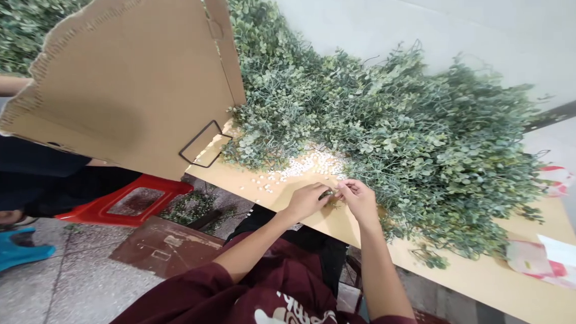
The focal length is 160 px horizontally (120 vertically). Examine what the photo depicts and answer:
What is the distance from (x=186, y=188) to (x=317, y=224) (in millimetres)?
1053

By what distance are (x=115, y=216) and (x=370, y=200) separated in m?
1.045

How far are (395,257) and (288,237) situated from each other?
11.39 inches

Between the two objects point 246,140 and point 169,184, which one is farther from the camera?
point 169,184

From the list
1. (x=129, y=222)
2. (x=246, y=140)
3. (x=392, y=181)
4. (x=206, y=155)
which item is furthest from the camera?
(x=129, y=222)

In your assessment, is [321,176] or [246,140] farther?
[321,176]

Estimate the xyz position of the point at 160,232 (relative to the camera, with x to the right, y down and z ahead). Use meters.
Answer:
(-0.438, 0.319, 0.568)

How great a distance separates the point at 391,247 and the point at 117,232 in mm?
1494

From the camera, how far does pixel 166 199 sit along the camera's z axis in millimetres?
975

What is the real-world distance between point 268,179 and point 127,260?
0.558m

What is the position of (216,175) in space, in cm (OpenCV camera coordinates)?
(-19.4, 4.7, 44.3)

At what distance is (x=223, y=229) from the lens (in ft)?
3.475

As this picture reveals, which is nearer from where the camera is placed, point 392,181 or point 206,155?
point 392,181

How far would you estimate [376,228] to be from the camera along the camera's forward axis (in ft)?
1.093

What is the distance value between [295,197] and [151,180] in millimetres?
802

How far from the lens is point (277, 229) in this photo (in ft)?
1.149

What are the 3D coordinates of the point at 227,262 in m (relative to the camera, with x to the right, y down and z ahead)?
(-0.118, 0.260, 0.323)

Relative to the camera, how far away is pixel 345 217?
1.412 feet

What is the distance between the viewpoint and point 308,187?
397 mm

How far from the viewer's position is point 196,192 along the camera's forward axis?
44.69 inches

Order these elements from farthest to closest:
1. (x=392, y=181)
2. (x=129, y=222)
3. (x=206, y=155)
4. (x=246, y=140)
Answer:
(x=129, y=222) > (x=206, y=155) > (x=392, y=181) > (x=246, y=140)

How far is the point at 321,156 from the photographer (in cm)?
50.7

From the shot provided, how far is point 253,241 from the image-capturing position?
339 mm
